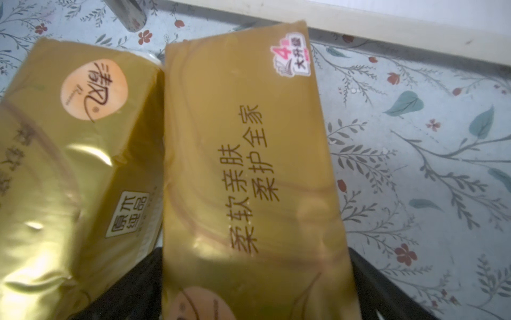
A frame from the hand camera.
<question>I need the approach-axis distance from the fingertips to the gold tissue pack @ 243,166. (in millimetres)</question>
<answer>6</answer>
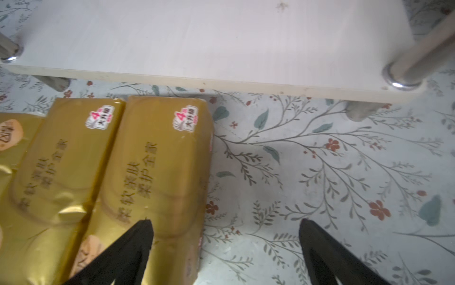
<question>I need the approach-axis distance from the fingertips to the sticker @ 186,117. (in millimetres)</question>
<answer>76</answer>
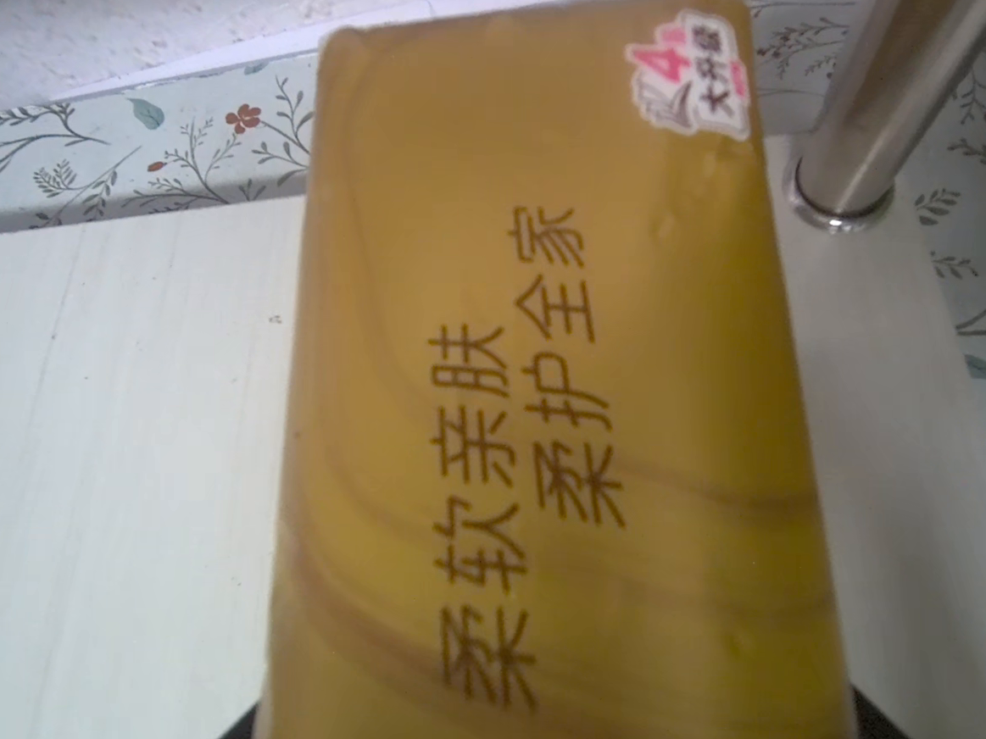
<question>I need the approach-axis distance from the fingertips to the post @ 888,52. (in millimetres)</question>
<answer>79</answer>
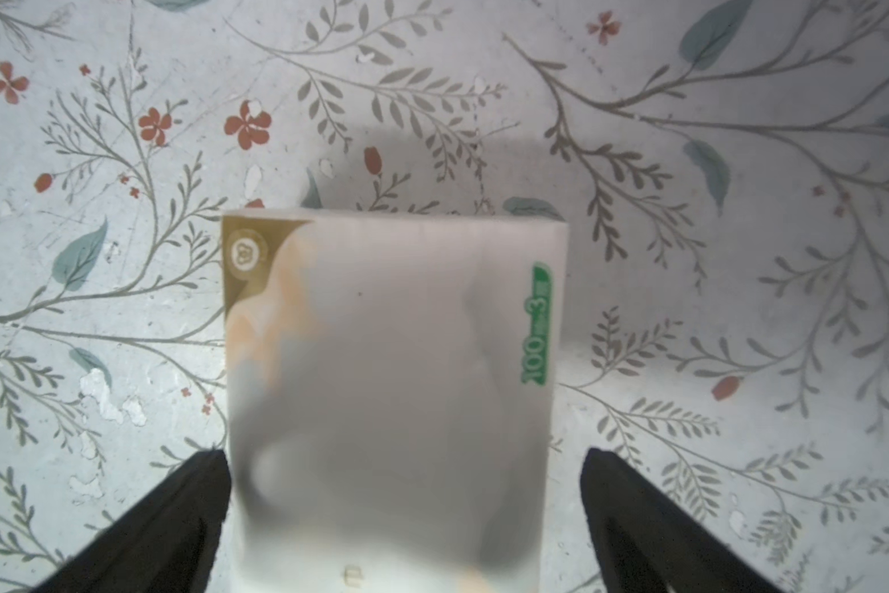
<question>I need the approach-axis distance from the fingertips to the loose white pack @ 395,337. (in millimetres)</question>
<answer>11</answer>
